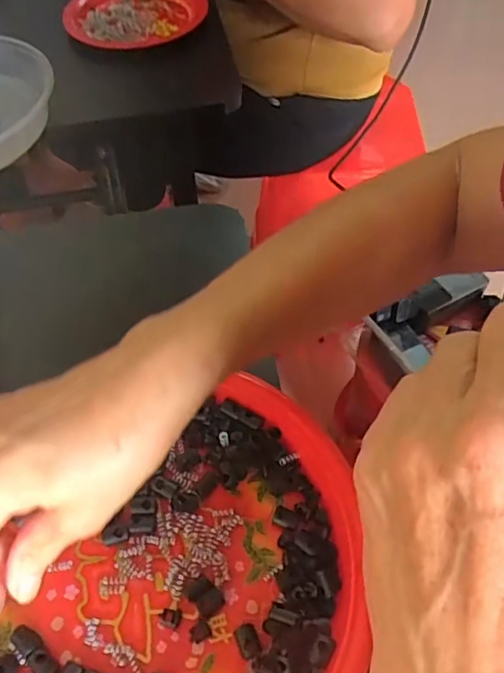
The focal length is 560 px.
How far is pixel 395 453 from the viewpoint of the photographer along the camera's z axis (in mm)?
144

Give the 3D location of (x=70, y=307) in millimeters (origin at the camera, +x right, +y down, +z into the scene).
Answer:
(-164, -26, 502)

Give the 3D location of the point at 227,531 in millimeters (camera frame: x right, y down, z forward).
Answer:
(-14, 110, 312)

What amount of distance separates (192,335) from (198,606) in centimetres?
15.1

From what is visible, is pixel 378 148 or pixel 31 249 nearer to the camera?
pixel 31 249

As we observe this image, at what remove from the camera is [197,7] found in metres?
0.683

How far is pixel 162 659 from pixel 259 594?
0.059 m

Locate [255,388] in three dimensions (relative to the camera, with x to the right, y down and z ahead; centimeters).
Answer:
(0.2, 3.3, 34.6)

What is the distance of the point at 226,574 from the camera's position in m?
0.300

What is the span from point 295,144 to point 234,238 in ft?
1.502

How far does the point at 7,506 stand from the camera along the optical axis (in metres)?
0.213

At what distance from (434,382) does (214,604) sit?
200 millimetres

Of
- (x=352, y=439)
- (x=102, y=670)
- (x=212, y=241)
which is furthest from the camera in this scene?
(x=352, y=439)

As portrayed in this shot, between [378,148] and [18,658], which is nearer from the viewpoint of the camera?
[18,658]

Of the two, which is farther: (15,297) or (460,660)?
(15,297)

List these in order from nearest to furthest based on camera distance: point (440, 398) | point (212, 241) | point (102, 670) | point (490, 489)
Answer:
point (490, 489), point (440, 398), point (102, 670), point (212, 241)

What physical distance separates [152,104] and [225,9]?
0.223 meters

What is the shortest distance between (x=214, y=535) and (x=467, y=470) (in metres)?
0.212

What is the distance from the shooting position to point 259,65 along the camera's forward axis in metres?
0.872

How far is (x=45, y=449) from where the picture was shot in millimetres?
213

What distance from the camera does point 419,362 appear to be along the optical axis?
81.4 centimetres

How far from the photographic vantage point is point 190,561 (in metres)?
0.302

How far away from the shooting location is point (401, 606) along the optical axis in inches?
5.62
